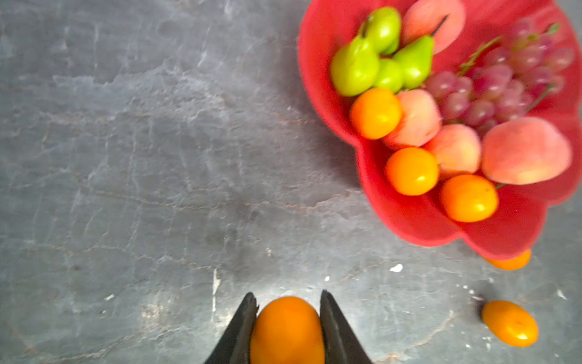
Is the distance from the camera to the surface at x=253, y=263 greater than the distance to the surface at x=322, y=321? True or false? True.
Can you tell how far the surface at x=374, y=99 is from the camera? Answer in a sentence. The range from the camera to the surface at x=374, y=99 is 138 mm.
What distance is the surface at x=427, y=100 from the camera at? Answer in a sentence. The distance between the lens and the surface at x=427, y=100 is 141 mm.
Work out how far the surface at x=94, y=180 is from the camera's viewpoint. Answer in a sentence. From the viewpoint of this photo, the surface at x=94, y=180 is 123 mm away.
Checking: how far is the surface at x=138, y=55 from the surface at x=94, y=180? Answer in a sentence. The actual distance between the surface at x=138, y=55 and the surface at x=94, y=180 is close to 80 mm.
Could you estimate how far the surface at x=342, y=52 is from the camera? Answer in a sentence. The distance from the camera to the surface at x=342, y=52 is 128 mm.
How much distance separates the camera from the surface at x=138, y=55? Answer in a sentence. The estimated depth of the surface at x=138, y=55 from the camera is 134 mm.
